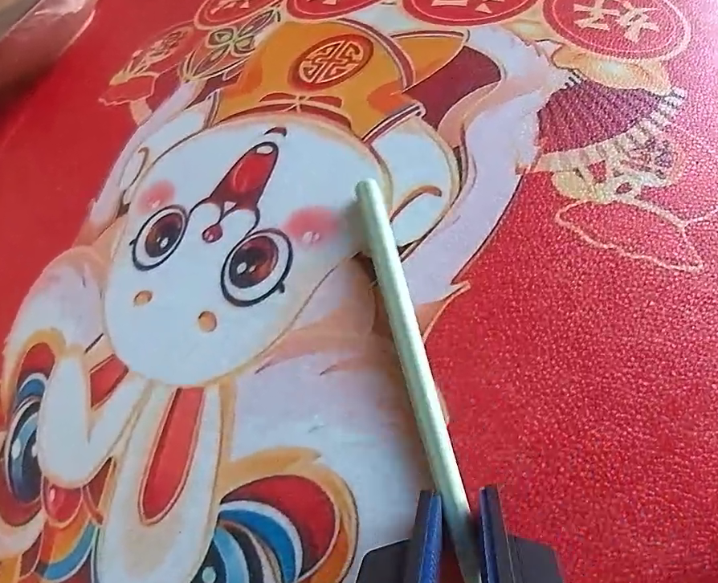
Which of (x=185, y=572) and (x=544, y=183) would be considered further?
(x=544, y=183)

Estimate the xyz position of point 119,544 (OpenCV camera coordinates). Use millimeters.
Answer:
(-87, 79, 140)

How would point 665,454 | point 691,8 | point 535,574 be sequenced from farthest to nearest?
point 691,8, point 665,454, point 535,574

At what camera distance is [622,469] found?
11.0 centimetres

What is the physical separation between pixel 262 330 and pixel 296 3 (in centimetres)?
20.2

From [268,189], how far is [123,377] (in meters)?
0.087

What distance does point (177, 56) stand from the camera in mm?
260

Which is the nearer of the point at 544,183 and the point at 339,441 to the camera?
the point at 339,441

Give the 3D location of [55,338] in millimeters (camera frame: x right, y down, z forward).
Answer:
(-135, 13, 188)

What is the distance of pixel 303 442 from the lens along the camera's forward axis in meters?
0.137

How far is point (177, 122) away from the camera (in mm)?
225

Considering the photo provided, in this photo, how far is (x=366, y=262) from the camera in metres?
0.158

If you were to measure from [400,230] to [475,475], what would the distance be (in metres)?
0.080

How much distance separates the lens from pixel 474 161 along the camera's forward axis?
165mm

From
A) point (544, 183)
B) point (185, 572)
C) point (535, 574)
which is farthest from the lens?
point (544, 183)

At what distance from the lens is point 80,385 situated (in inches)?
6.79

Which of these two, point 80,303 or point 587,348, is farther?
point 80,303

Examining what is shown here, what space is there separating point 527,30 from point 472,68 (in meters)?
0.038

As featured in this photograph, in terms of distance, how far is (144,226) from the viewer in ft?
0.646

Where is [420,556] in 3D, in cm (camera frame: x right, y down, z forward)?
(1.1, 5.2, 8.7)

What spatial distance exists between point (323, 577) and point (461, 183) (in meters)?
0.130

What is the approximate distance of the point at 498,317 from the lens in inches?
5.44

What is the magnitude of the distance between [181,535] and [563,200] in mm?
162
